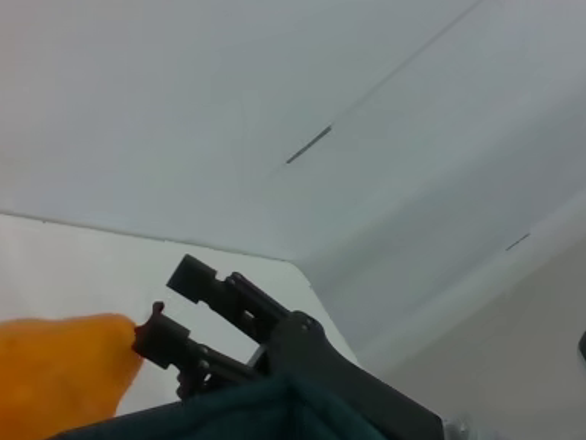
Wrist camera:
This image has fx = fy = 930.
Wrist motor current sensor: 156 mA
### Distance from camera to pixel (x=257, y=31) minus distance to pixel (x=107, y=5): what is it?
8.2cm.

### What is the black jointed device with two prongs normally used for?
Grasping and holding objects

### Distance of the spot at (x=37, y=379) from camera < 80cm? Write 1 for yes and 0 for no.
1

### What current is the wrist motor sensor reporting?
156 mA

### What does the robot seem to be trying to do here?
It seems to be handling or reaching for a soft-looking orange object.

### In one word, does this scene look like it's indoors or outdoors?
Indoors

